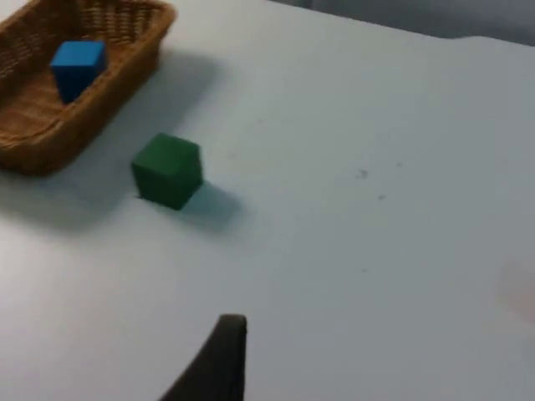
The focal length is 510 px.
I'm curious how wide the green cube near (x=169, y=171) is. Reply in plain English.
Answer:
Looks like 7.8 cm.
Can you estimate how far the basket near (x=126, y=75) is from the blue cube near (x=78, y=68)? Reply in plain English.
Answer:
About 5.3 cm apart.
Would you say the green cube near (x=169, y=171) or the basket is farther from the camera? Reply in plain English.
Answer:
It's the basket.
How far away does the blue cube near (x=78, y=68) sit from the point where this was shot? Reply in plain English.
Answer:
It's about 57.7 cm away.
